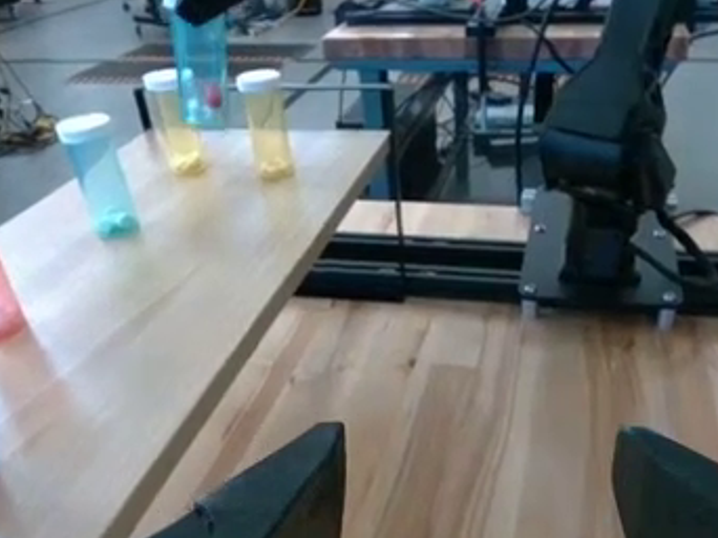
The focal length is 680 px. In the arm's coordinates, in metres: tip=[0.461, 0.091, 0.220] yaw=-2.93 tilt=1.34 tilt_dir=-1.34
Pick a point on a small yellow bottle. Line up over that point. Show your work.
Small yellow bottle: pixel (261, 83)
Where the gripper would land: below the picture
Offset right in the picture: about -0.118 m
Offset up in the picture: about 0.356 m
Picture right, in the arm's axes = (cos(yaw), sin(yaw)) = (cos(-2.93), sin(-2.93)) = (-0.978, -0.210)
Picture up, in the arm's axes = (-sin(yaw), cos(yaw)) = (0.210, -0.978)
Move = offset right * picture right + offset up * picture up = -0.118 * (-0.978, -0.210) + 0.356 * (0.210, -0.978) = (0.190, -0.323) m
Goal = tip + move = (0.461, 0.091) + (0.190, -0.323) = (0.651, -0.232) m
Distance to move = sqrt(0.190^2 + (-0.323)^2) = 0.375 m
Lined up before the move (within 0.02 m)? 0.375 >= 0.02, so no
